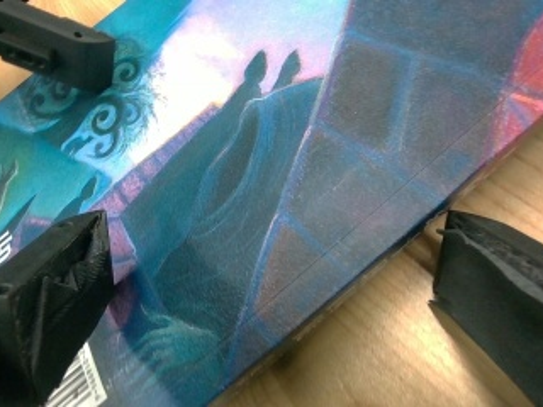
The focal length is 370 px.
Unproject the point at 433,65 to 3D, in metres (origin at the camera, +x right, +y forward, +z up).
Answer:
(0.043, 0.102, 0.037)

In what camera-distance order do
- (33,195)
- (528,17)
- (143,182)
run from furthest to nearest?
(33,195)
(143,182)
(528,17)

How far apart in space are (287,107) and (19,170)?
13.1cm

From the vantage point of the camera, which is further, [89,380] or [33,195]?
[33,195]

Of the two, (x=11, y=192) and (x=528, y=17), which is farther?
(x=11, y=192)

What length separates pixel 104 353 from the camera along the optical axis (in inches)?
3.74

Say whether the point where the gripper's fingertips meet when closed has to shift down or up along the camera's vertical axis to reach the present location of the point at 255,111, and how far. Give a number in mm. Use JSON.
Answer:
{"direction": "up", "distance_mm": 39}

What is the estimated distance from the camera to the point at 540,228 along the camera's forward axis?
0.102 meters

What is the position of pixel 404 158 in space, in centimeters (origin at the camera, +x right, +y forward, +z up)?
(3.3, 9.4, 1.1)

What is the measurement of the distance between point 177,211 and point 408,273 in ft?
0.226

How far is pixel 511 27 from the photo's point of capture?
100 mm

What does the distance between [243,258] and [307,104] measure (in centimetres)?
5.1

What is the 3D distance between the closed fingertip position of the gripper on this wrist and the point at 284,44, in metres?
0.067

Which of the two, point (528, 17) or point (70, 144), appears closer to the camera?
point (528, 17)

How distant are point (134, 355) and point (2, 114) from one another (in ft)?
0.547

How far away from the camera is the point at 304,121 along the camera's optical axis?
11.0cm

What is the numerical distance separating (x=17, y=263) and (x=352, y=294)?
0.260 ft

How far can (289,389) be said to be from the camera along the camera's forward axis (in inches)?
4.06

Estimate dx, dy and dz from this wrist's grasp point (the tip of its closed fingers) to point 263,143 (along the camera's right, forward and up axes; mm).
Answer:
(-2, 0, 27)

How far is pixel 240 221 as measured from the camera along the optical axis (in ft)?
0.334

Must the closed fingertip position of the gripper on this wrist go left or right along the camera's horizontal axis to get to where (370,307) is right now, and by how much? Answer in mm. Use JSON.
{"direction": "right", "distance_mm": 28}

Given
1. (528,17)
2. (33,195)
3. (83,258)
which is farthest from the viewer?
(33,195)

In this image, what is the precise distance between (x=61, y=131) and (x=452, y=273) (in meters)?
0.165

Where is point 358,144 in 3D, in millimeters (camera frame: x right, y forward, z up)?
(23, 100, 16)

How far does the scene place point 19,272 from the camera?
2.50 inches

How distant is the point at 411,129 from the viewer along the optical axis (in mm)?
96

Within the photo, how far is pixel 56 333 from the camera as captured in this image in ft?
0.218
